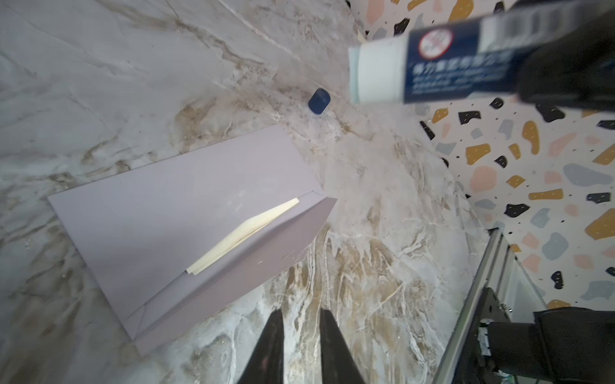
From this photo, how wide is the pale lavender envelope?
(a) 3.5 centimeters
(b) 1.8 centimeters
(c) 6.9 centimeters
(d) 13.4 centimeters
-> d
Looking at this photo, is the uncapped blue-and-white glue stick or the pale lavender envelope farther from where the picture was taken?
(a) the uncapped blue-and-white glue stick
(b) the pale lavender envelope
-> b
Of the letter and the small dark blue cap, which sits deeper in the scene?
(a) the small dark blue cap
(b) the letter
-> a
